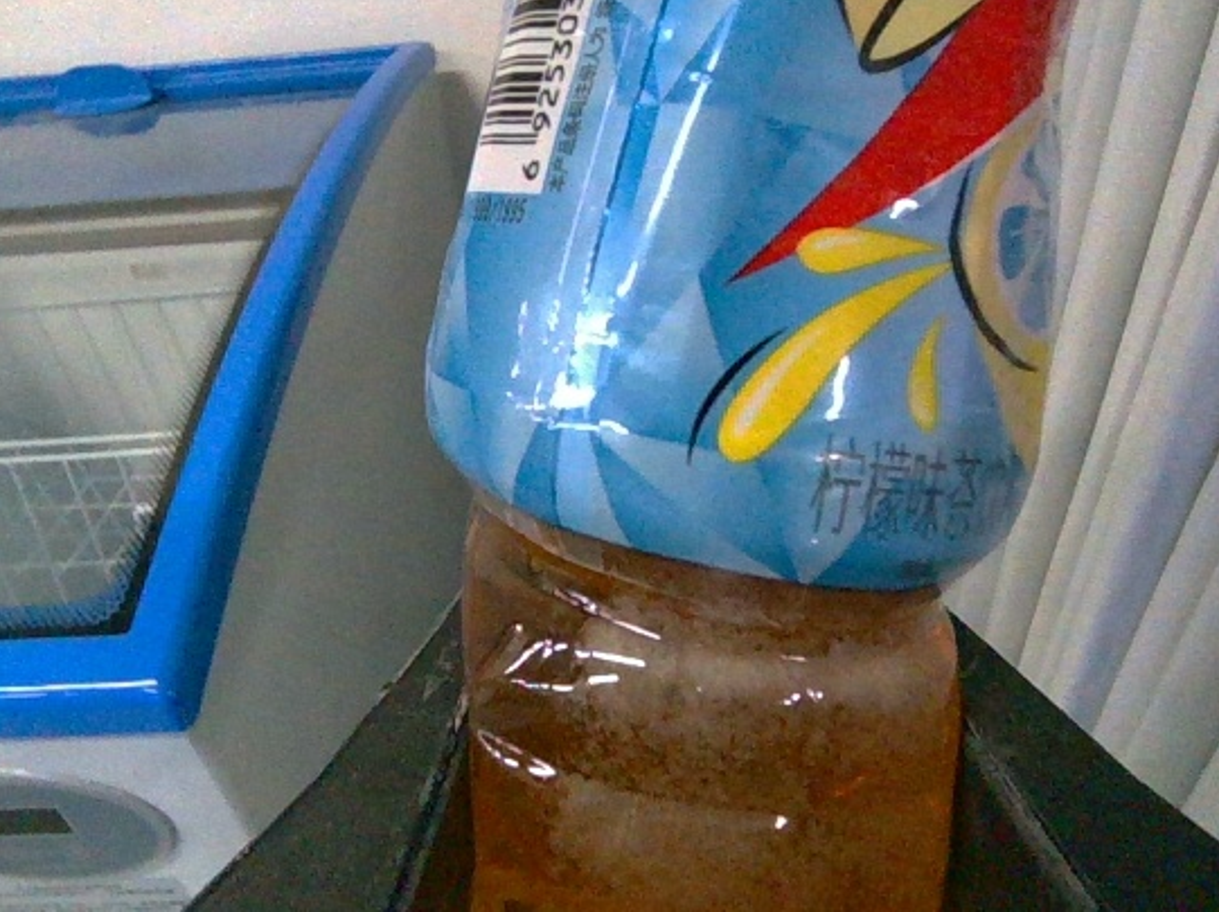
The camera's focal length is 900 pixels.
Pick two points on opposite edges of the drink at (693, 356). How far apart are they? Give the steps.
Actual span: about 4.9 cm
Endpoints: (434, 322), (1041, 403)
Span in pixels = sqrt((1041 - 434)^2 + (403 - 322)^2) = 612 px
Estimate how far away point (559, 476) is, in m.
0.065
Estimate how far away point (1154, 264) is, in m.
0.370
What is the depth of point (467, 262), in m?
0.072
